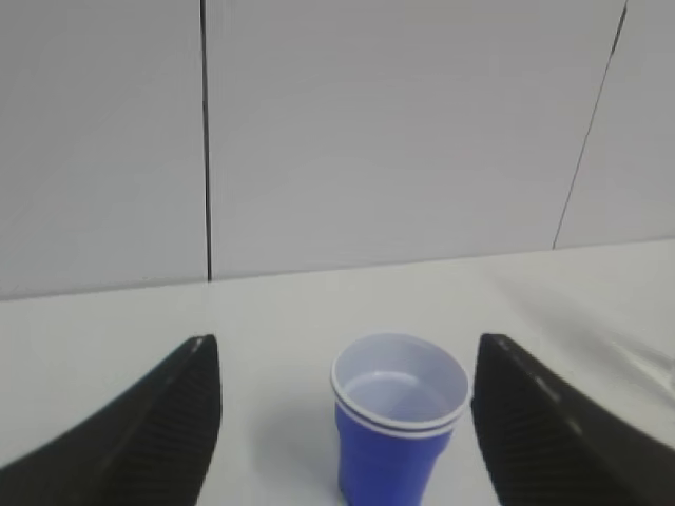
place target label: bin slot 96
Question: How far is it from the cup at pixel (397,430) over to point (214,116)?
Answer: Around 0.290 m.

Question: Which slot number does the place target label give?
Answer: The label gives bin slot 96.

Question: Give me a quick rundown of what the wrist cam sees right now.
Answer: A round, tapered object stands on a pale flat surface, between two dark blurry gripper fingers at the lower left and right. Behind it are plain light grey panels with dark seams between them.

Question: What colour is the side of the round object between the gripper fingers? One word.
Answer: Blue

